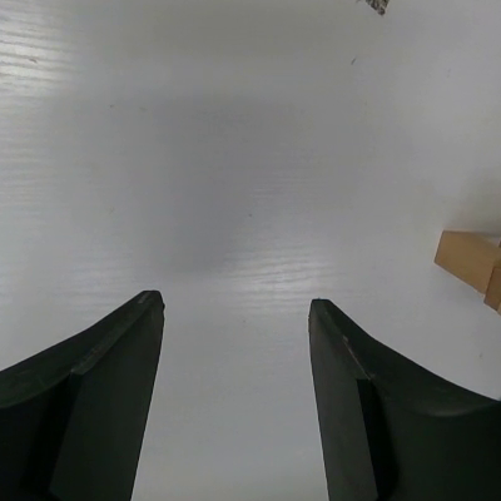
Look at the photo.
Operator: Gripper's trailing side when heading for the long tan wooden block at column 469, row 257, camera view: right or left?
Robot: left
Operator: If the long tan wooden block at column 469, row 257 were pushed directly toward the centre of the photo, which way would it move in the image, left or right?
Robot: left
